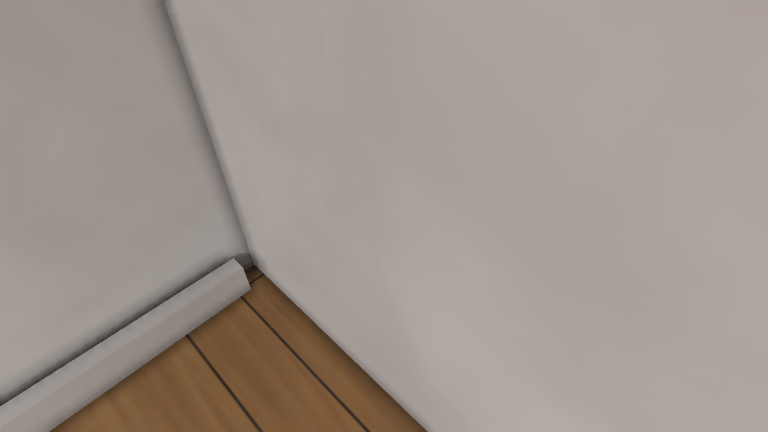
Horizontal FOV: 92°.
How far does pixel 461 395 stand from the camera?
0.54m

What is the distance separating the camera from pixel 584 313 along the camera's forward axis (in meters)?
0.30

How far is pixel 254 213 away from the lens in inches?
30.18

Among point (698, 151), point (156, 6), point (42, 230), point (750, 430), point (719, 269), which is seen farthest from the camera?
point (42, 230)

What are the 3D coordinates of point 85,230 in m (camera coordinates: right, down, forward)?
(-0.503, 0.024, 0.625)

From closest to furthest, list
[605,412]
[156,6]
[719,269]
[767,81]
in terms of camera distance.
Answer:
[767,81]
[719,269]
[605,412]
[156,6]

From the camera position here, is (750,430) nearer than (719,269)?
No

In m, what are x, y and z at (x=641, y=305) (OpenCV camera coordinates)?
(0.184, 0.064, 0.265)

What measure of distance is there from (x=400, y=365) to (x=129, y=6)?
684 mm

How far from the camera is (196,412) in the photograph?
2.409 feet

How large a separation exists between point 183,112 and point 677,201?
2.290ft

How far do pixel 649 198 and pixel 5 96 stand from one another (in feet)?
2.30

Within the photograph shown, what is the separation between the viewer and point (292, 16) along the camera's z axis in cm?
36.4

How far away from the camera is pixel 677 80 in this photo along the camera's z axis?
0.611ft

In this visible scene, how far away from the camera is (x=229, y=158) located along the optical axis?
0.70 metres

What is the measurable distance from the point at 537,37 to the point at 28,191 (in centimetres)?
68.9

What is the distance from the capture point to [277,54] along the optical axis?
1.361ft

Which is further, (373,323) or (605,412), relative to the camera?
(373,323)

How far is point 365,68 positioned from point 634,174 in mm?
227

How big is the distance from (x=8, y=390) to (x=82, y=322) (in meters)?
0.15

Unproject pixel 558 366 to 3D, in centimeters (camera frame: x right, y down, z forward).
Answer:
(17.0, 14.6, 36.0)

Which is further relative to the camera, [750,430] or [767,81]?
[750,430]

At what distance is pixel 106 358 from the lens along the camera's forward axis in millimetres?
715
